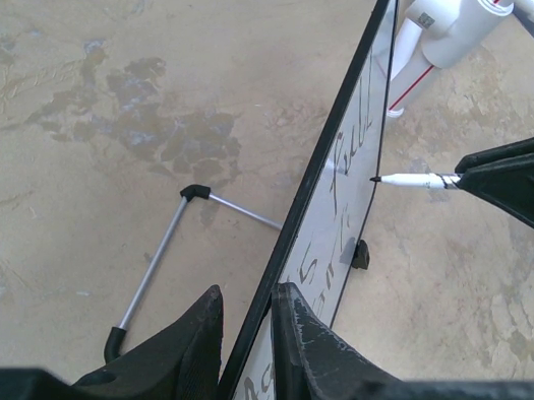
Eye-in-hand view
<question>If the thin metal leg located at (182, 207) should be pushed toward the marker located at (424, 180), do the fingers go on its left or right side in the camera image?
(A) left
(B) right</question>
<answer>A</answer>
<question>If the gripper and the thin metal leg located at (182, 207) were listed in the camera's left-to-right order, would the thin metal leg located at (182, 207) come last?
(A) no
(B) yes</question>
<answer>A</answer>
